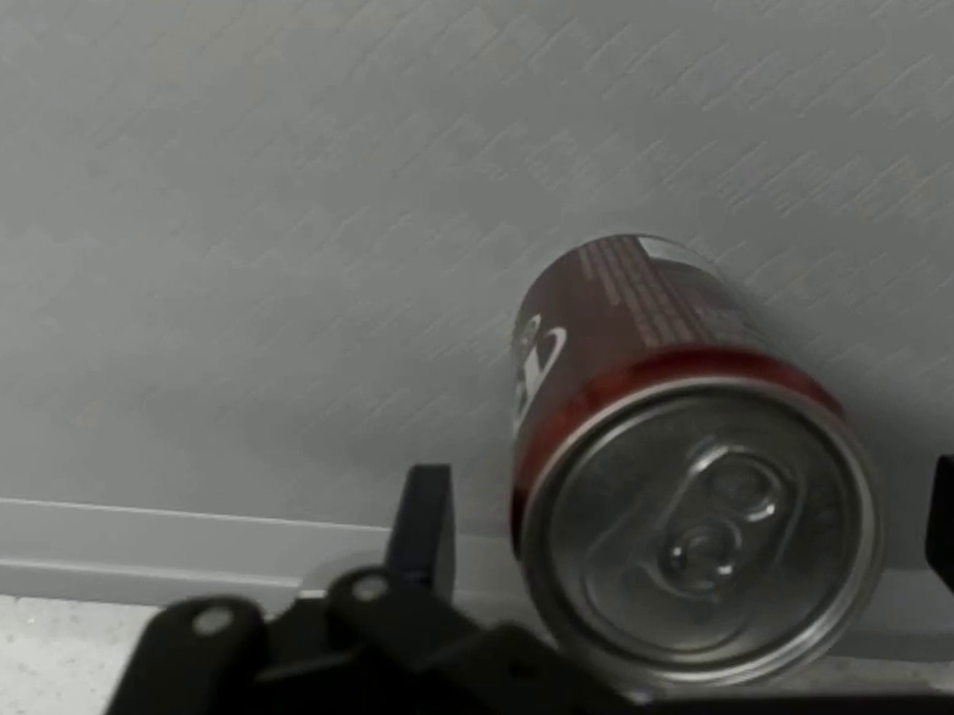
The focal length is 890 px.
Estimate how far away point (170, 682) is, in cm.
9.4
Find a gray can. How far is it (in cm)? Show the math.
Location: (692, 488)
Endpoints: (515, 473), (858, 445)
Span in the image = √((858 - 515)² + (473 - 445)²) = 344 px
Physical span ≈ 4.9 cm
Distance from the camera = focal length · physical span / span in the image = 890 · 4.9 / 344 = 12.7 cm
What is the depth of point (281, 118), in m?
0.210
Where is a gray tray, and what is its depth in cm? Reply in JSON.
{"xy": [162, 206], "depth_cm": 21.6}
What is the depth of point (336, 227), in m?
0.219
